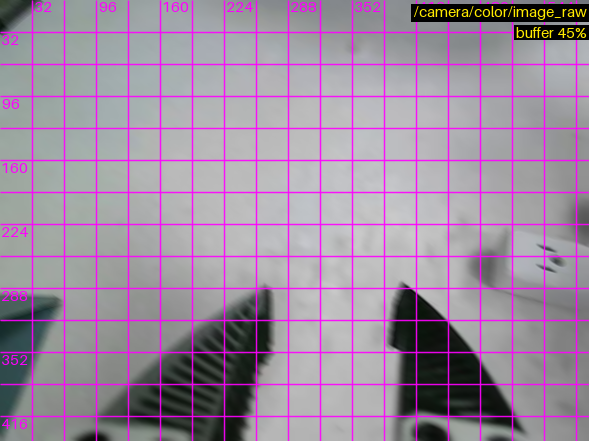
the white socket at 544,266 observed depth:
0.21 m
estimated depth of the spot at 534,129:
0.28 m
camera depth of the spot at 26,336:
0.23 m
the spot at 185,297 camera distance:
0.24 m
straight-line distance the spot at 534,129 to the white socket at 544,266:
0.12 m
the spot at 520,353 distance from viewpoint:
0.21 m
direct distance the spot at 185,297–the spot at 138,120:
0.16 m
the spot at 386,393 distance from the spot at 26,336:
0.20 m
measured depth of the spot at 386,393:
0.20 m
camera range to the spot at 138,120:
0.33 m
